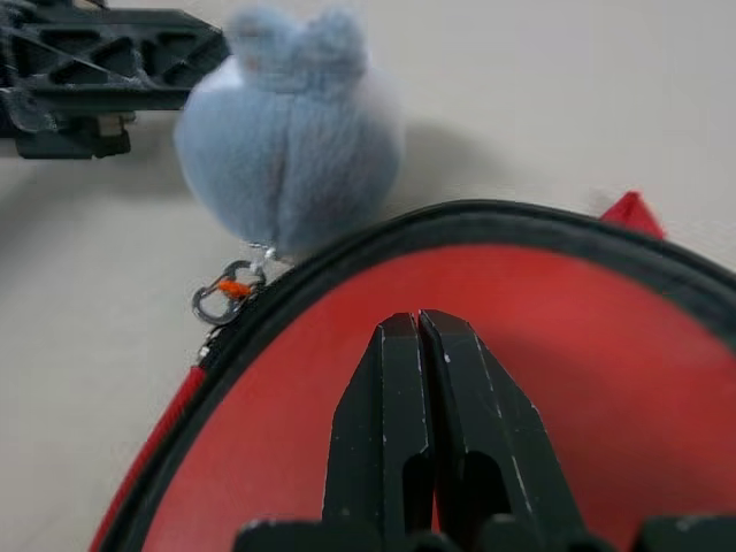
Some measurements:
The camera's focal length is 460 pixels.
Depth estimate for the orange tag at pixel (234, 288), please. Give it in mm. about 132mm
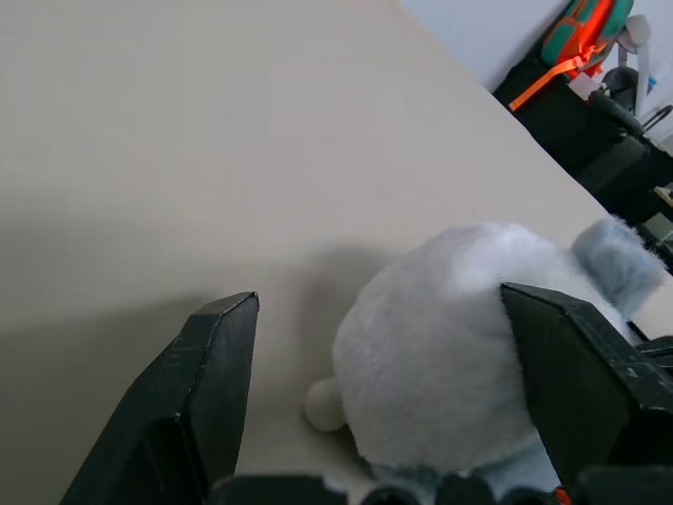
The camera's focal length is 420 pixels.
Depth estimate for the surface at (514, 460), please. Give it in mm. about 95mm
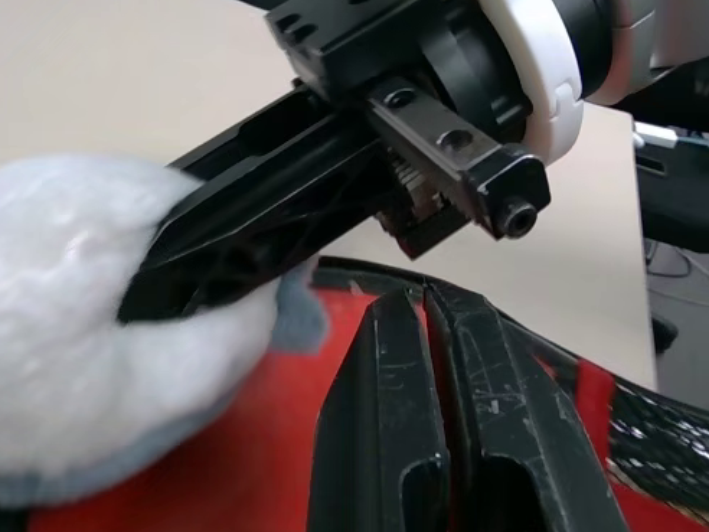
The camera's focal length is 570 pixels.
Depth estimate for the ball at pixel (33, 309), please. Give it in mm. about 97mm
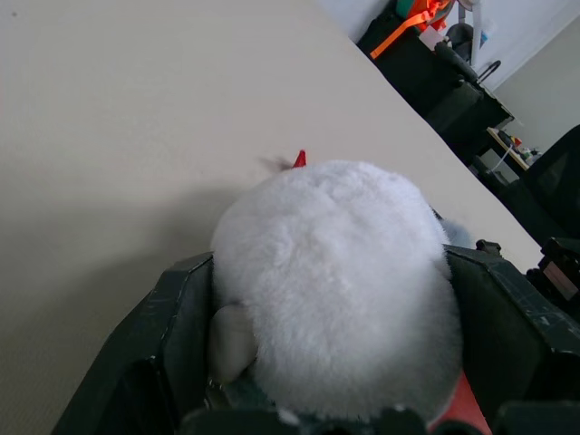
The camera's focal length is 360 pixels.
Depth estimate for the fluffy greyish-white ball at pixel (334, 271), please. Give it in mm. about 78mm
